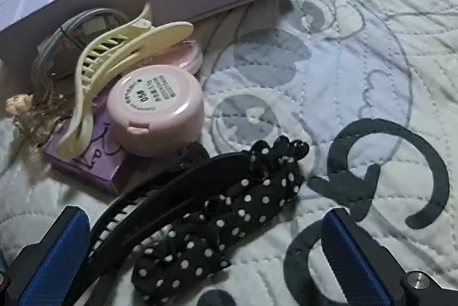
Edge to edge, how wide is the pink round compact located at column 153, row 105?
45 millimetres.

